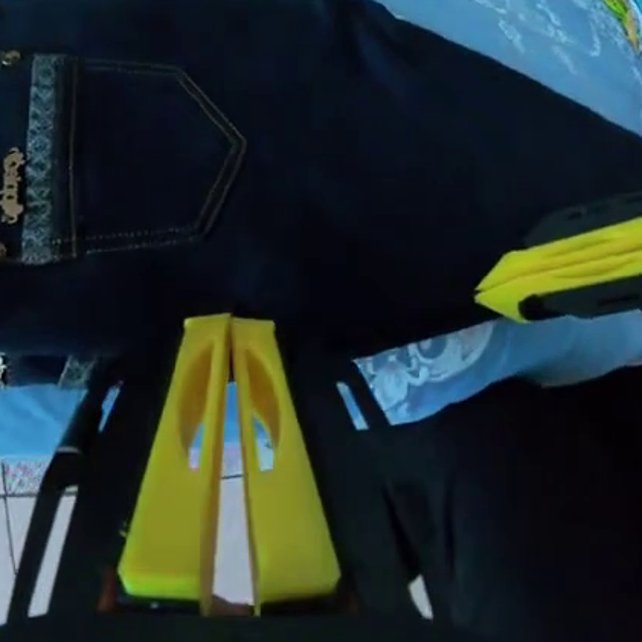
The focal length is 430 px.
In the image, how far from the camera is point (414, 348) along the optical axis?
0.42 metres

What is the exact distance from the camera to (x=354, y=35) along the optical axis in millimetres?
468

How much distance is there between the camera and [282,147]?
1.284 ft

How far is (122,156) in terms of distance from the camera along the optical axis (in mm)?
315

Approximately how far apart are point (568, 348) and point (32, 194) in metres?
0.60

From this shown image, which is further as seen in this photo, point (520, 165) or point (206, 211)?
point (520, 165)

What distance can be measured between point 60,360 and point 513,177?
1.813 ft

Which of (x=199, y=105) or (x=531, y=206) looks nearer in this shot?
(x=199, y=105)

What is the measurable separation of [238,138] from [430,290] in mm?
237

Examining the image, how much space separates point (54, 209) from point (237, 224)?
151 mm

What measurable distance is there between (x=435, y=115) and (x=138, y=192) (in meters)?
0.37

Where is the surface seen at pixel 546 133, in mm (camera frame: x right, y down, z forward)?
(356, -282, 590)

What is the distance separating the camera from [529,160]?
1.806 feet

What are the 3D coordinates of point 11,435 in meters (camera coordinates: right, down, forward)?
(-0.255, 0.096, 0.287)

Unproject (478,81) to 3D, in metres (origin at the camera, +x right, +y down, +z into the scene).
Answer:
(0.239, -0.338, 0.555)

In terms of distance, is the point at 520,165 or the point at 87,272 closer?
the point at 87,272

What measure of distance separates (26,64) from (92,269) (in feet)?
0.71

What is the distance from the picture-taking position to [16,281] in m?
0.26

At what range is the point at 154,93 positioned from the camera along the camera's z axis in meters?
0.34

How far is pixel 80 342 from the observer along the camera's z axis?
0.27 m

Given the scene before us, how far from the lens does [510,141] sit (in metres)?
0.54
